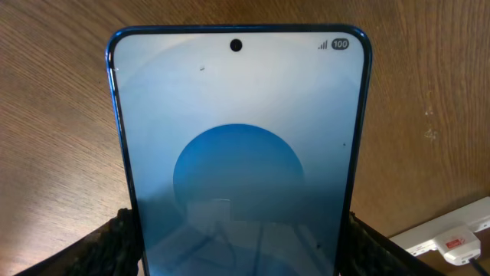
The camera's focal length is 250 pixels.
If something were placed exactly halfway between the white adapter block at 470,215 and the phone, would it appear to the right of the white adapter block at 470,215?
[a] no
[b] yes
a
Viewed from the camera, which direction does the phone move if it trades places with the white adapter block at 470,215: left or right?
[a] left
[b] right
b
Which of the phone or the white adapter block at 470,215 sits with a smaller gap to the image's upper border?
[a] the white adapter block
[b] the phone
b
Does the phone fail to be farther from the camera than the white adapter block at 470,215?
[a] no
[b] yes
b
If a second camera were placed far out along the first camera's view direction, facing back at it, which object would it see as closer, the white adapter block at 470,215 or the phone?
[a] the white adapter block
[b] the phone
a
